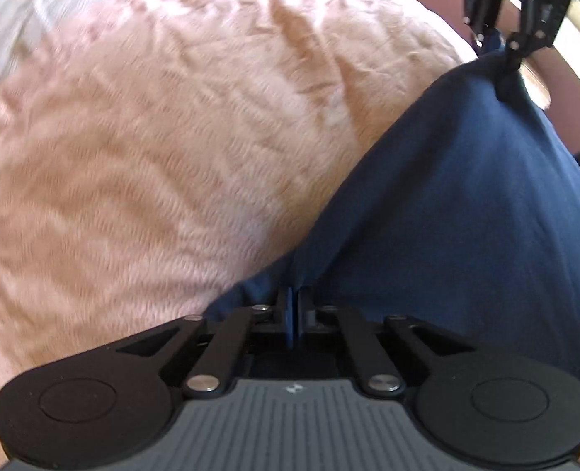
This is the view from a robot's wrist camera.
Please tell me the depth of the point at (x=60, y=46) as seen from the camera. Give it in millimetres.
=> Roughly 161 millimetres
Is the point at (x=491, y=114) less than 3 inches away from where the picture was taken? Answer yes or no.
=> No
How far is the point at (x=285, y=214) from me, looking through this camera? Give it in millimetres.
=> Roughly 180 millimetres
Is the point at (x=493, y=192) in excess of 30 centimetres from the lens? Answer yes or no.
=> No
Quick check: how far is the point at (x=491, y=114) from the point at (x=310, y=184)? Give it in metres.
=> Roughly 0.123 metres
